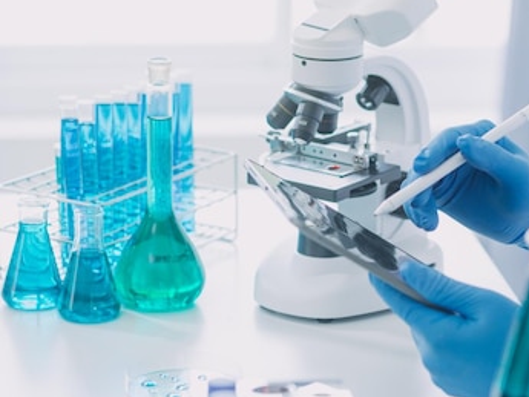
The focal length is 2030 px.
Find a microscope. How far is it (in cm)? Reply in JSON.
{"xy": [350, 143], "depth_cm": 191.4}
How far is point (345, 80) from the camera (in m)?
1.84
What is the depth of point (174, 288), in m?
1.86
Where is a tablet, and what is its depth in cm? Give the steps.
Pixel: (338, 232)
Edges: (244, 164), (450, 310)
Span in pixels = √((450 - 244)² + (310 - 164)²) = 252 px
True span ≈ 21.8 cm
Distance from the camera = focal length · true span / span in pixels = 2030 · 21.8 / 252 = 175.6 cm
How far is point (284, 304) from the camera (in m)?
1.86
